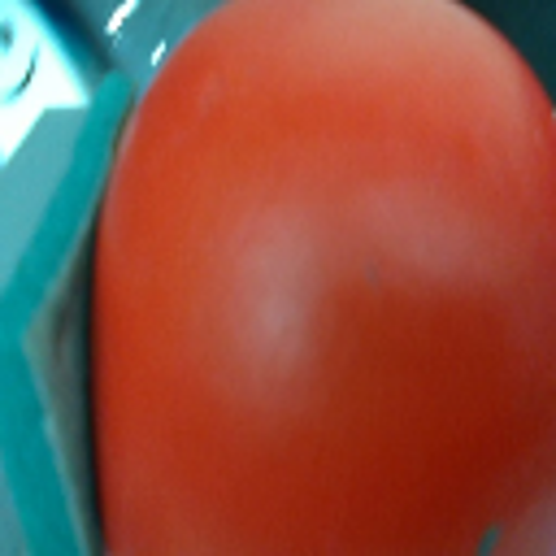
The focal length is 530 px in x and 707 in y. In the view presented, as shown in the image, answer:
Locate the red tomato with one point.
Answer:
[306, 284]

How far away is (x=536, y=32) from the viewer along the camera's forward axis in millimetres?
183

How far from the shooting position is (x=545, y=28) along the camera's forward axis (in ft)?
0.60

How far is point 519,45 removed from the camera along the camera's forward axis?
0.605 ft
